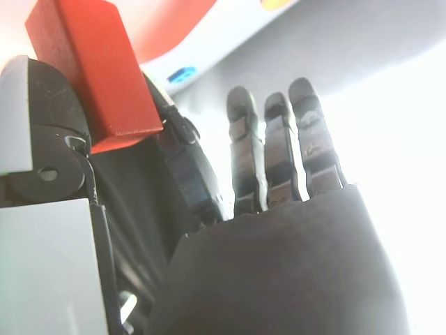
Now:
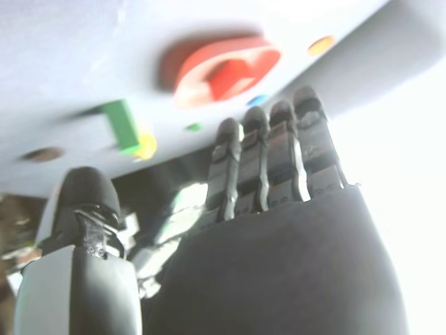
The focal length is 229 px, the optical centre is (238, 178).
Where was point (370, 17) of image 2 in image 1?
out of view
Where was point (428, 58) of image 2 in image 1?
[413, 38]
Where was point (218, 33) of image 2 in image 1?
out of view
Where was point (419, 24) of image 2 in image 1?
out of view
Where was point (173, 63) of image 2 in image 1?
out of view
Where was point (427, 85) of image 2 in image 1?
[402, 75]
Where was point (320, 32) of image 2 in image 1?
out of view
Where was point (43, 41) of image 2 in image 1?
out of view
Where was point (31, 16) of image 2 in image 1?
out of view
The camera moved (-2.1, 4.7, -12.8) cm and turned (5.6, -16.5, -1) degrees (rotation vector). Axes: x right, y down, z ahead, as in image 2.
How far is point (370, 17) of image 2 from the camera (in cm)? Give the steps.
Same point in image 1: out of view, so can't triangulate
Estimated depth ≈ 32.1 cm
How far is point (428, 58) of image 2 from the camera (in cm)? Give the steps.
Same point in image 1: (413, 38)
Lens distortion: small
Without the rotation = (413, 38) rotated by (-5.6, 16.5, 1) degrees = (536, 32)
Shift in x = 536 − 428 = 108 px
Pixels from centre = 536 − 238 = 298 px
Depth = (focal length × move right − pixels from centre × move ahead) / shift = (229 × (-2.1) − 298 × (-12.8)) / 108 = (-480.9 − (-3814.4)) / 108 = 3333.5 / 108 = 30.9 cm
